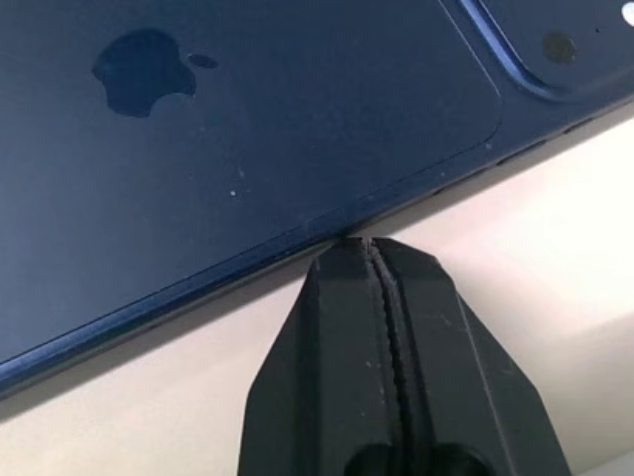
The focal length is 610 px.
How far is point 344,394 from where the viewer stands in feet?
0.201

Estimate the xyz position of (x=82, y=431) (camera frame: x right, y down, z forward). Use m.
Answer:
(-0.035, 0.029, 0.093)

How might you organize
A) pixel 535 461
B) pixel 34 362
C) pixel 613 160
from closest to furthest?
pixel 535 461
pixel 34 362
pixel 613 160

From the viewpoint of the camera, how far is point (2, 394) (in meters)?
0.088

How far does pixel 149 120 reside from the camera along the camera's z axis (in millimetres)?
99

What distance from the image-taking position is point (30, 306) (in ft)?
0.289

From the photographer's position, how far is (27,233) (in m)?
0.092

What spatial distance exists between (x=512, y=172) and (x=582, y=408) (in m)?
0.044

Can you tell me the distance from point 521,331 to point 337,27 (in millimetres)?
63

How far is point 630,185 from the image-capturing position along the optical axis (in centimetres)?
12.0

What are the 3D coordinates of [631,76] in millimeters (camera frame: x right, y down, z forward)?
(61, -31, 117)

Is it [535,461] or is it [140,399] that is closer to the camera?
[535,461]

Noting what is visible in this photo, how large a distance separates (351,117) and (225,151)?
22mm

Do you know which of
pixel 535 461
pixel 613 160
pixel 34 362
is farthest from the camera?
pixel 613 160

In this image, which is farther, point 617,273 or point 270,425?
point 617,273

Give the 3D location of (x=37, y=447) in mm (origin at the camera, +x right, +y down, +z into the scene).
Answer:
(-42, 31, 92)

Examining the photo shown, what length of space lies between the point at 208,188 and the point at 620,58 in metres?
0.083

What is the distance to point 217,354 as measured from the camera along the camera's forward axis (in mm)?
99

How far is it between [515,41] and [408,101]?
2.6 cm

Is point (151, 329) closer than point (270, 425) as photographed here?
No

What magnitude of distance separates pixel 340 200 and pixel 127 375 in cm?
4.3

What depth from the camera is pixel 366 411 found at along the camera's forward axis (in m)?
0.060

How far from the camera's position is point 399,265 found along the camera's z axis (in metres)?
0.080
